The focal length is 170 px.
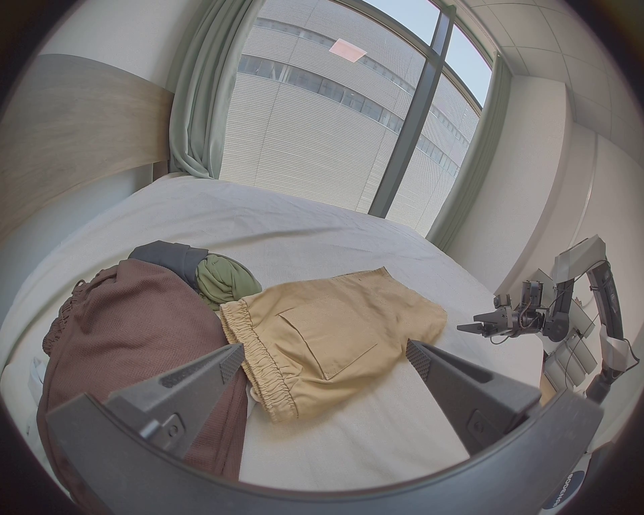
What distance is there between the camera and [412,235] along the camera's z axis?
1.305 meters

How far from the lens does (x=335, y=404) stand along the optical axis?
0.565 feet

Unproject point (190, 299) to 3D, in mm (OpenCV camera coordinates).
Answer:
(-184, 59, 205)

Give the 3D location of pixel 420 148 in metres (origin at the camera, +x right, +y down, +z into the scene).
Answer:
(0.867, -0.959, 1.245)

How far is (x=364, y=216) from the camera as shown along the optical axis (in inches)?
48.92

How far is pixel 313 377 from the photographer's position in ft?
0.587

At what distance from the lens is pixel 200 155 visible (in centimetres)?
78.3

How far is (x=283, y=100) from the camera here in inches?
33.66

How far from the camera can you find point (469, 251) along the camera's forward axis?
1.600 meters

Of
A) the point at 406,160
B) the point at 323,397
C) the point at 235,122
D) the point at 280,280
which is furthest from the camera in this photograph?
the point at 406,160

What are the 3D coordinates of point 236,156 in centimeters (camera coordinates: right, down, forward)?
(-54.3, -65.4, 95.2)

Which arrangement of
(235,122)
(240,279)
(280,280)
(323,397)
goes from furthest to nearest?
(235,122)
(280,280)
(240,279)
(323,397)

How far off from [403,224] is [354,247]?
1258mm

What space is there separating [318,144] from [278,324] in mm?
1240

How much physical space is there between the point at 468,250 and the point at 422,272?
158.0 cm

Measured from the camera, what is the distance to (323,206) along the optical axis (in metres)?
1.092

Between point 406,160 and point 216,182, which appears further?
point 406,160

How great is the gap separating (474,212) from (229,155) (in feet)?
7.932

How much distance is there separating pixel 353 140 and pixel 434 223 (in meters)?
1.188

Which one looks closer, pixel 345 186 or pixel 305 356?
pixel 305 356

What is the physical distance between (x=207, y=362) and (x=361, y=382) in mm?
207

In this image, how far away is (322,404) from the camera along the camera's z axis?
0.159 m

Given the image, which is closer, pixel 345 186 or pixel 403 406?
pixel 403 406
